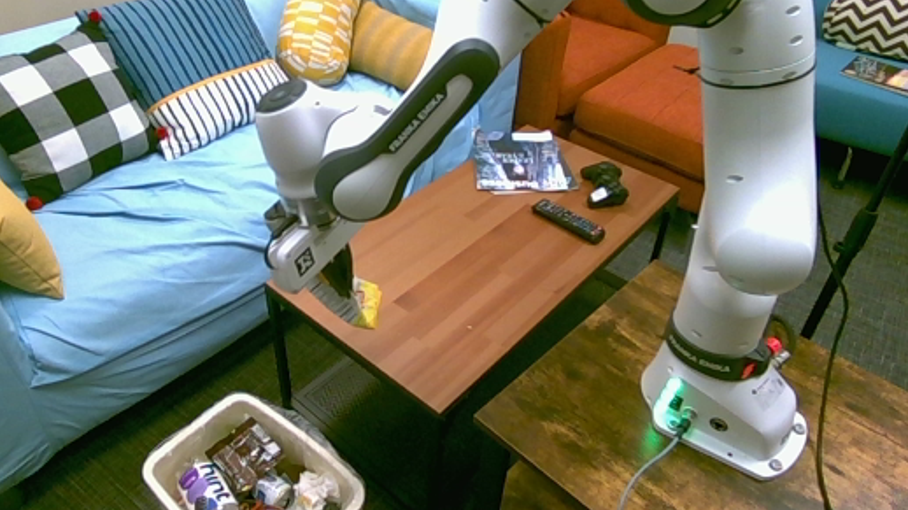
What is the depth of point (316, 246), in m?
0.927
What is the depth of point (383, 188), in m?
0.760
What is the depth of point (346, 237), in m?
0.976
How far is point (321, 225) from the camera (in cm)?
91.7
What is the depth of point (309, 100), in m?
0.813
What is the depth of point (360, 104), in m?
0.831
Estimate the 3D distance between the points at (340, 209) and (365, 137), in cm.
8.5
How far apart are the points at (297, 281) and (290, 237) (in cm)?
6.1
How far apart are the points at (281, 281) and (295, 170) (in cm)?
15.7
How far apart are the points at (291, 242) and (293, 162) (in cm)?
11.3
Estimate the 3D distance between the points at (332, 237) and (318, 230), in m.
0.034
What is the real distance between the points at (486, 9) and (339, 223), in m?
0.380
